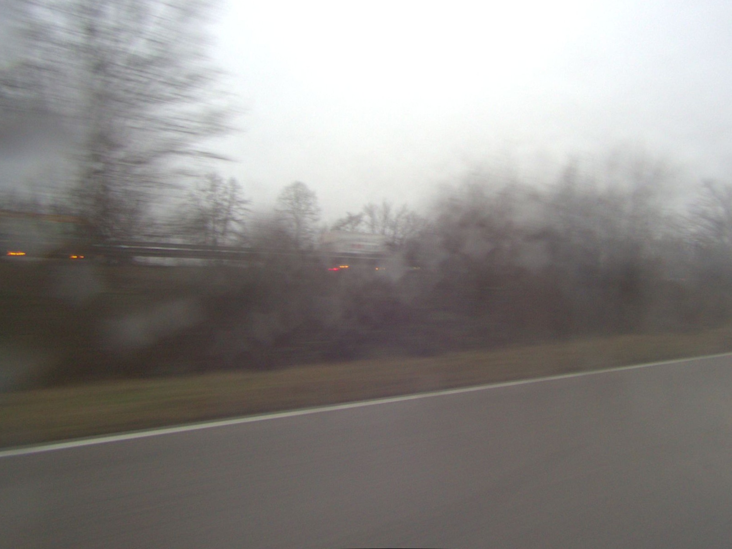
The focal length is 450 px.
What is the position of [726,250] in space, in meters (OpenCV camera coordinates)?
(19.99, -1.31, 23.71)

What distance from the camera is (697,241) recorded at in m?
19.0

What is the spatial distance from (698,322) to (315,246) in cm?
1655

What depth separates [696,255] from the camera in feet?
61.6

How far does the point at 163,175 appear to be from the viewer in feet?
34.8

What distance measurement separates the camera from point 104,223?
11590mm

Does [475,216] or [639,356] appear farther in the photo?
[475,216]

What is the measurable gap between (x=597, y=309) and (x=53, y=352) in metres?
14.8

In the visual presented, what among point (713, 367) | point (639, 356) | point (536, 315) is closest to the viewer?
point (713, 367)

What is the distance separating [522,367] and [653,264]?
45.4 feet

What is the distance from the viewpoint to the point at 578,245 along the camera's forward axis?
14560mm

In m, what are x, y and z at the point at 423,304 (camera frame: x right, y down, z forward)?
(1.56, 0.78, 12.08)

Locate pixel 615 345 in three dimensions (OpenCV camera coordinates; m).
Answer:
(5.76, 1.57, 10.02)

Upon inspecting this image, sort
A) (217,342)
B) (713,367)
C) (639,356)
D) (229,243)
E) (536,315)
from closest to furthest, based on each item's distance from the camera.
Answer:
(713,367) < (639,356) < (217,342) < (229,243) < (536,315)

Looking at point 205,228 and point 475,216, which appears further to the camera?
point 475,216

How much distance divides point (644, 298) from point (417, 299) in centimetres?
906

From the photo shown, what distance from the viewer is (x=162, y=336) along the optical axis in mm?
8982

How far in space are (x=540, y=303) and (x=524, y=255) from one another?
192 centimetres

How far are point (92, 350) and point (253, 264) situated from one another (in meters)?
3.40

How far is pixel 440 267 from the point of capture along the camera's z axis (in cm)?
1422

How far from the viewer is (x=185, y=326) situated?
29.8 ft

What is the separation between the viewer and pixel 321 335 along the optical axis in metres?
10.1

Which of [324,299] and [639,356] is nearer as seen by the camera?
[639,356]
